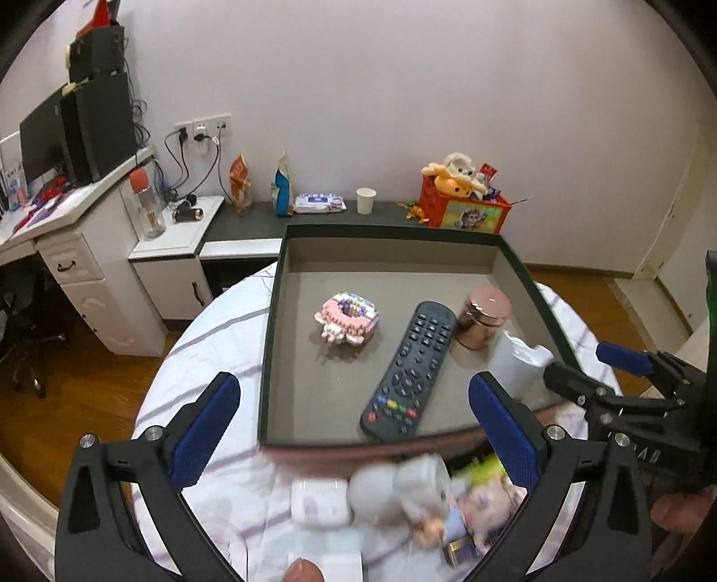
(1) Can you work out the 3D position of the paper cup relative to the camera? Please use x right, y down, z forward and give the numbers in centimetres.
Solution: 5.6, -35.5, 100.7
(2) Give the position of the pink block model in the camera frame (x right, y down, z forward), in centimetres.
Solution: -0.4, 2.1, 24.9
(3) Hey, could you tell me where the black remote sits relative to the gripper camera? Give me x, y, z in centimetres, with the axes defined as x right, y down, z forward.
Solution: 5.1, 6.7, 22.9
(4) Suppose the camera sits at the origin with axes x right, y down, z forward. Where, in centimetres, is the rose-gold jar?
Solution: 12.4, 2.4, 23.6
